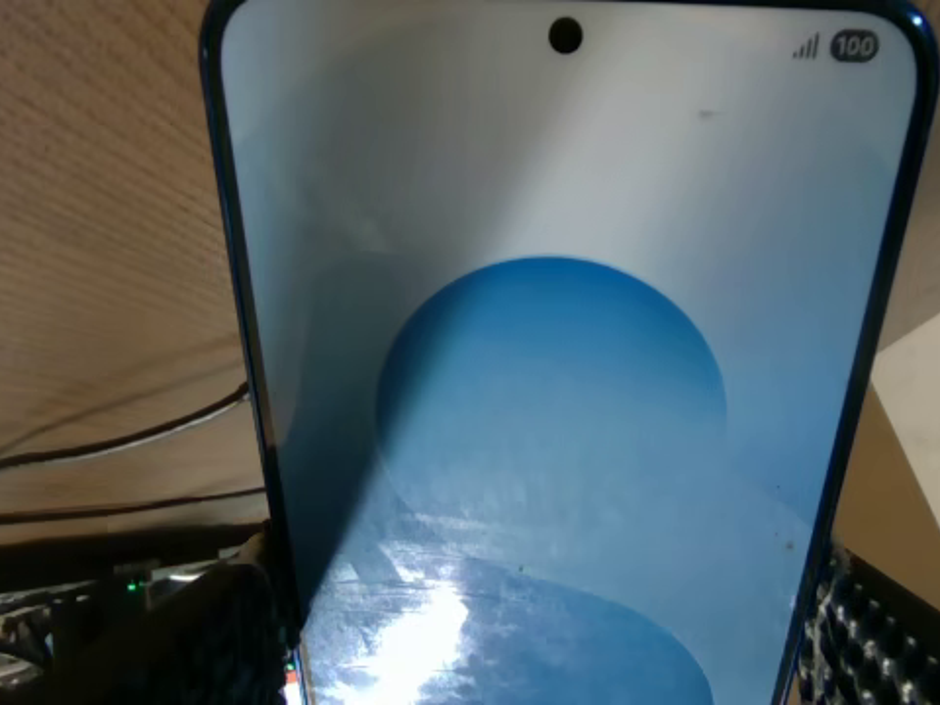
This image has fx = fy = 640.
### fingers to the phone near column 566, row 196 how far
Around 59 mm

